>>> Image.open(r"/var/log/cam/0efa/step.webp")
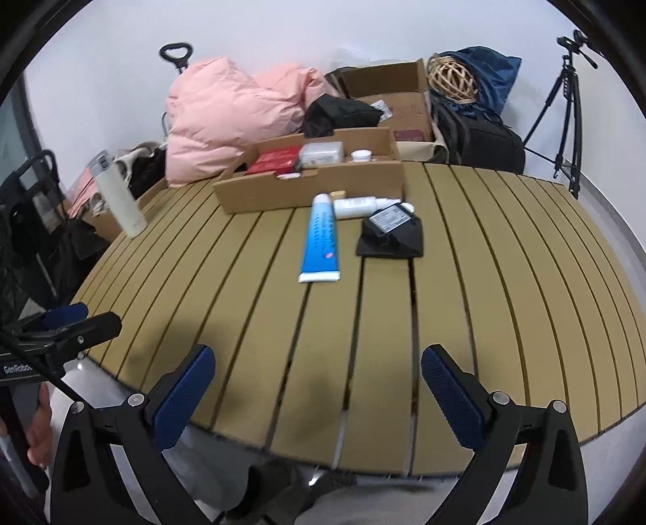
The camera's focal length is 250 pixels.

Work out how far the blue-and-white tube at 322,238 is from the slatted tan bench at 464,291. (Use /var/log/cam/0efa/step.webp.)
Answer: approx 177 millimeters
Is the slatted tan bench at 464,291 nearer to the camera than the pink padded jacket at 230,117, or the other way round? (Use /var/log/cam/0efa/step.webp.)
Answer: The slatted tan bench is closest.
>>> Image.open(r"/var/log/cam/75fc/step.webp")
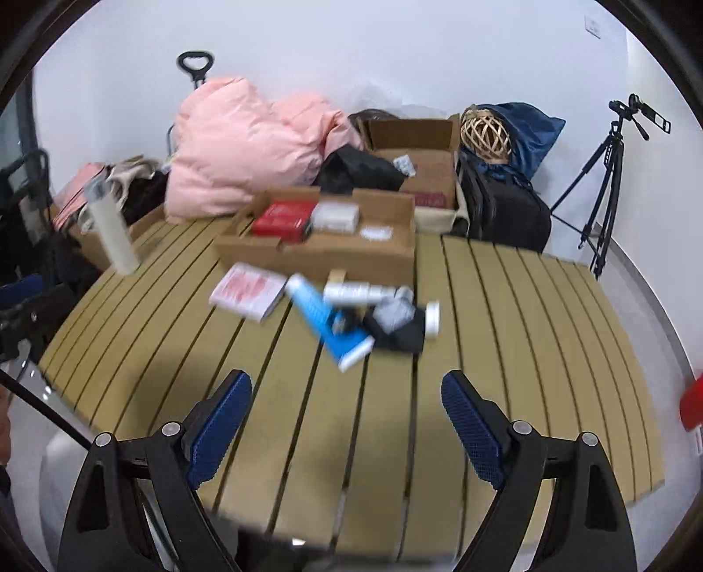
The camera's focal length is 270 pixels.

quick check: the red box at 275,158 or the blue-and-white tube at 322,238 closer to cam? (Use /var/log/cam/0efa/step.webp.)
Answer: The blue-and-white tube, it seems.
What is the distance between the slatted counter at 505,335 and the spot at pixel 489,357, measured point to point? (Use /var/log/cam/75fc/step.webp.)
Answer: Best guess: 51 millimeters.
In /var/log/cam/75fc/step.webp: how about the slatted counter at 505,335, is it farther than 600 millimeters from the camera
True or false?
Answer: False.
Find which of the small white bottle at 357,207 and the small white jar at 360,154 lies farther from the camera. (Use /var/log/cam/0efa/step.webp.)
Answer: It's the small white jar.
